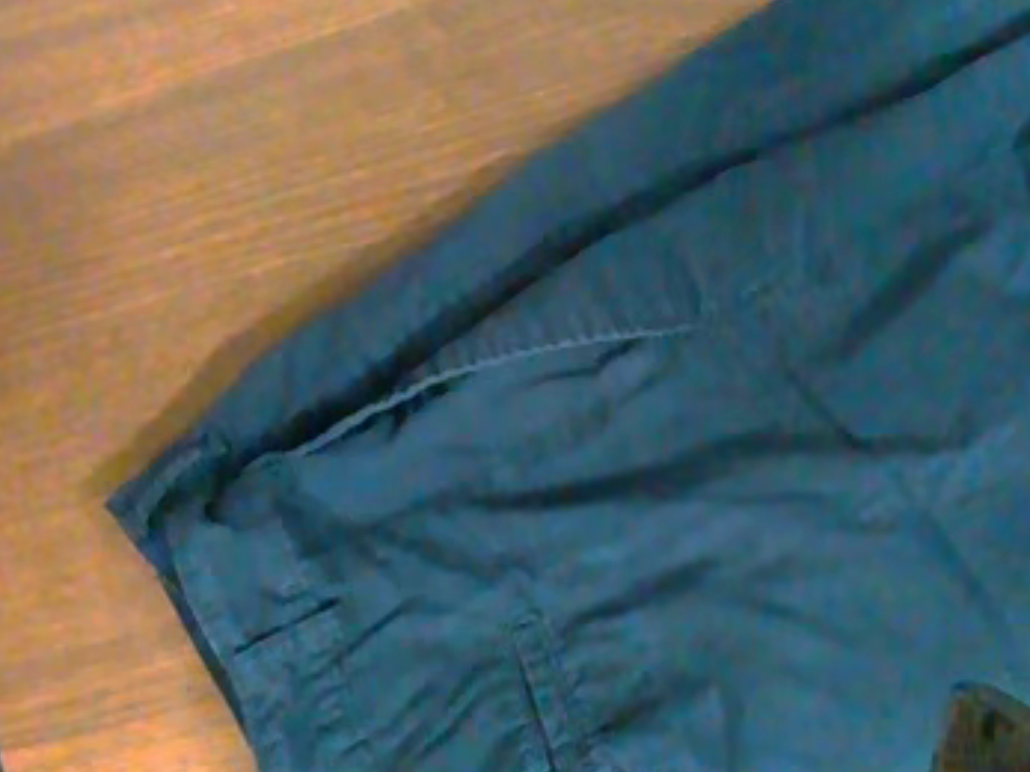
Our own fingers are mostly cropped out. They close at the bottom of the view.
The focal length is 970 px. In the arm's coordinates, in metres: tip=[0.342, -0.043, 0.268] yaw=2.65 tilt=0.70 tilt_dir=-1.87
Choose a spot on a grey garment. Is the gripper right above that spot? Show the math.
Grey garment: pixel (883, 393)
Spot straight below the gripper: (582, 664)
Gap right in the picture ≈ 0.102 m
Gap up in the picture ≈ 0.089 m
Picture right, in the arm's axes = (cos(yaw), sin(yaw)) = (cos(2.65), sin(2.65)) = (-0.882, 0.472)
Picture up, in the arm's axes = (-sin(yaw), cos(yaw)) = (-0.472, -0.882)
Move = gap right × picture right + gap up × picture up = 0.102 × (-0.882, 0.472) + 0.089 × (-0.472, -0.882) = (-0.132, -0.030) m
Goal = tip + move = (0.342, -0.043) + (-0.132, -0.030) = (0.210, -0.073) m
Length of the move = √((-0.132)² + (-0.030)²) = 0.135 m
Lined up (within 0.02 m)? 0.135 ≥ 0.02, so no
